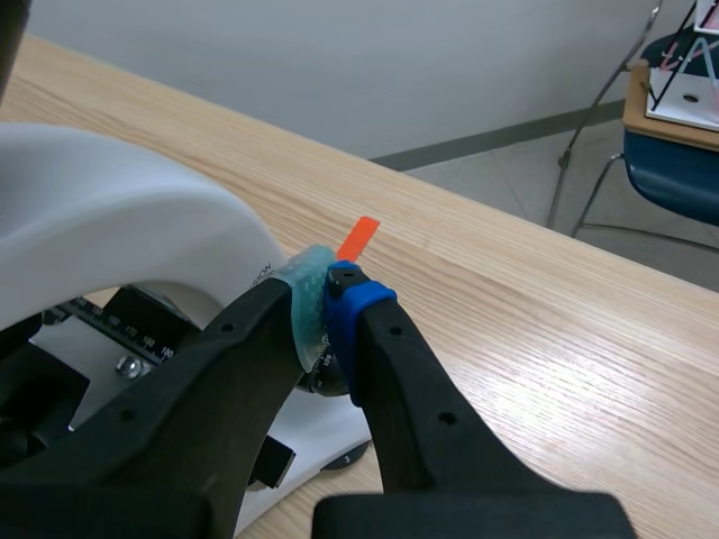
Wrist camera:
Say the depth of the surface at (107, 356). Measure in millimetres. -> 180 millimetres.
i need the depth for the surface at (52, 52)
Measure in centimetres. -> 59.3 centimetres.
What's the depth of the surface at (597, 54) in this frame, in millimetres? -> 1218 millimetres.
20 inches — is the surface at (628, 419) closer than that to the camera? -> Yes.
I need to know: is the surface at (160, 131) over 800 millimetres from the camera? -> No.
